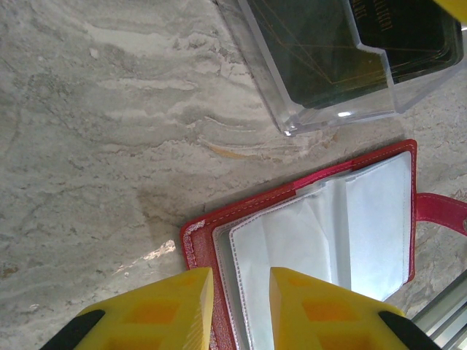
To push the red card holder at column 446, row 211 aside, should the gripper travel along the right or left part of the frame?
right

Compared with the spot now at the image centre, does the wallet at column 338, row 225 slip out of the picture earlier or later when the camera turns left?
earlier

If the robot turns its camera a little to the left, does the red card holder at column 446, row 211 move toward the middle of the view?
no

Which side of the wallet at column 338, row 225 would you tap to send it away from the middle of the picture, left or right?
left

